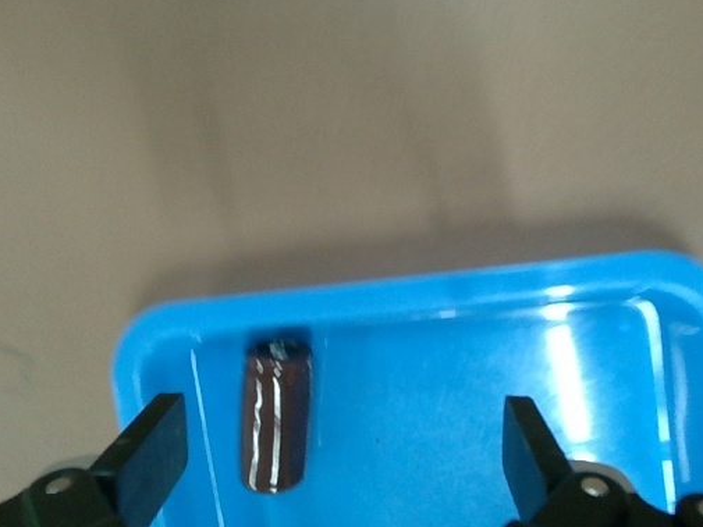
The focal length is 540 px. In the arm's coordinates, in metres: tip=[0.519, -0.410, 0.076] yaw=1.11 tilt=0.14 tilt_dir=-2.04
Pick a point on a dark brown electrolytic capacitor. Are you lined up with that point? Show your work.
Dark brown electrolytic capacitor: at (277, 365)
Where the gripper would land: (382, 341)
Error right in the picture ~ -0.039 m
Error up in the picture ~ 0.000 m
Picture right, in the arm's axes = (cos(yaw), sin(yaw)) = (cos(1.11), sin(1.11)) = (0.445, 0.896)
Picture up, in the arm's axes = (-sin(yaw), cos(yaw)) = (-0.896, 0.445)
Move = error right * picture right + error up * picture up = -0.039 * (0.445, 0.896) + 0.000 * (-0.896, 0.445) = (-0.017, -0.035) m
Target = tip + move = (0.519, -0.410) + (-0.017, -0.035) = (0.502, -0.445) m
Length of the move = sqrt((-0.017)**2 + (-0.035)**2) = 0.039 m
Lined up (within 0.02 m)? 0.039 >= 0.02, so no
